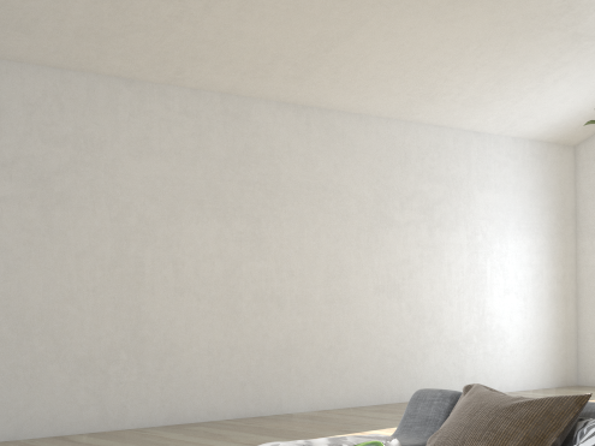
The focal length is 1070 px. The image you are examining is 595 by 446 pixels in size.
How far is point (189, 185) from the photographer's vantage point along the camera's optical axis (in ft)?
29.6

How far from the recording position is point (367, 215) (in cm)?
1017

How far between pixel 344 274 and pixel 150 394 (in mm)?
2240

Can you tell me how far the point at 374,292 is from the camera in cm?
1016

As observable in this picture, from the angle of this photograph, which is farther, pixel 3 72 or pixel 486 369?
pixel 486 369

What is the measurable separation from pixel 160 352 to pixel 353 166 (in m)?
2.64

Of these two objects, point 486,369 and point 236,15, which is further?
point 486,369

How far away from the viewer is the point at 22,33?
791cm

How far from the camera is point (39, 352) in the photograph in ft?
26.8

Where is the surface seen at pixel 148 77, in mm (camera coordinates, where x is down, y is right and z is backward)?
(-1149, -1167, -8802)

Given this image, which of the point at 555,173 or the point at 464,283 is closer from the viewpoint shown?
the point at 464,283

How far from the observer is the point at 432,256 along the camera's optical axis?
34.9ft

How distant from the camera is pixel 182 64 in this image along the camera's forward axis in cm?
872

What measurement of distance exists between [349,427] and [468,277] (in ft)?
10.3

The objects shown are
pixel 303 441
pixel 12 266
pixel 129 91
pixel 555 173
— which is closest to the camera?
pixel 303 441

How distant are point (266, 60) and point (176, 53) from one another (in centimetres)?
78

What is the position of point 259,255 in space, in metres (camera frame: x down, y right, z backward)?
(0.29, -0.33, -9.40)

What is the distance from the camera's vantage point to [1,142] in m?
8.11

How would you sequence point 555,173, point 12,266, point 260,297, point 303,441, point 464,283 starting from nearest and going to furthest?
point 303,441
point 12,266
point 260,297
point 464,283
point 555,173

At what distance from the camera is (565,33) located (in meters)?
9.59

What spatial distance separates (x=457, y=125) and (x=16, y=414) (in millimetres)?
5263

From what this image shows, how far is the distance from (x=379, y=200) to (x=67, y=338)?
338 centimetres

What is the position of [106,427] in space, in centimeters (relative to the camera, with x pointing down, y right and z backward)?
(159, -147, -843)
